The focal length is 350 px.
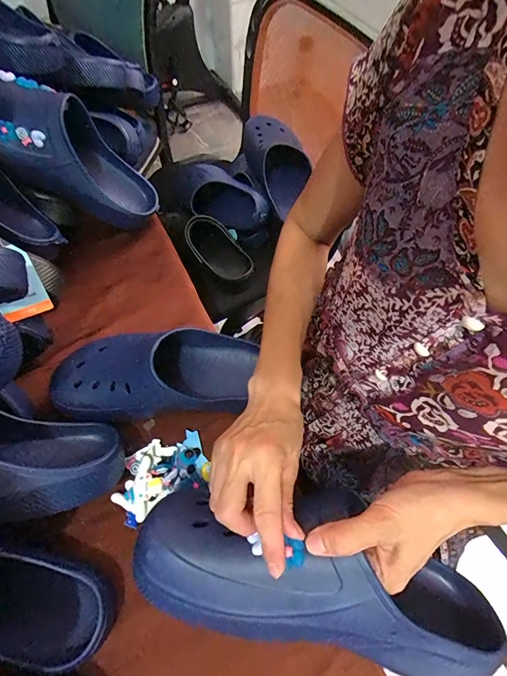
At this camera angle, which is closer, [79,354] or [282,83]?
[79,354]

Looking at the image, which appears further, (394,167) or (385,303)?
(385,303)

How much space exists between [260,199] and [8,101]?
44.2 cm

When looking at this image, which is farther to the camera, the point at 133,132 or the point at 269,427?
the point at 133,132

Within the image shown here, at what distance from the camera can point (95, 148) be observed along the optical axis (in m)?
0.541

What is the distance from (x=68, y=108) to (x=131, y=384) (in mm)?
381

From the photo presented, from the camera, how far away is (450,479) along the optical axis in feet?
0.894

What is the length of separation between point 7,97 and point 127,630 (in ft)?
2.154

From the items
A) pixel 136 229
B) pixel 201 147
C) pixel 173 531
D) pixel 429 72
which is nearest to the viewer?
pixel 429 72

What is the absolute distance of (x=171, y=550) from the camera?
26.3 cm

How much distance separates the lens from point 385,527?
24.1 cm

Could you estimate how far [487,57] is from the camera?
189mm

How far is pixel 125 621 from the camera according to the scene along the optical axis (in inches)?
13.71

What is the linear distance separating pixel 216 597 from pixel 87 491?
0.168m

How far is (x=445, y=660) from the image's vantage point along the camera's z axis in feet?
0.848

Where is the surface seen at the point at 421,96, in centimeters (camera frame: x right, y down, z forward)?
(9.9, -14.2, 20.9)

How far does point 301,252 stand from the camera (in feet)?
1.296

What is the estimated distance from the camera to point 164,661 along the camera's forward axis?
13.28 inches

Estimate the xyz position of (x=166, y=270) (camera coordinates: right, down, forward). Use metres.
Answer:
(-0.137, -0.106, 0.557)

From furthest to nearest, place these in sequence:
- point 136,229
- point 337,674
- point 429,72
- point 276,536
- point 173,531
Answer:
point 136,229 → point 337,674 → point 173,531 → point 276,536 → point 429,72

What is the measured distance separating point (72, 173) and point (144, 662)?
60.2 centimetres

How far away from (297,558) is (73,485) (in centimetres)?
22.0

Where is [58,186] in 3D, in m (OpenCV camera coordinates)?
(-0.285, -0.221, 0.514)
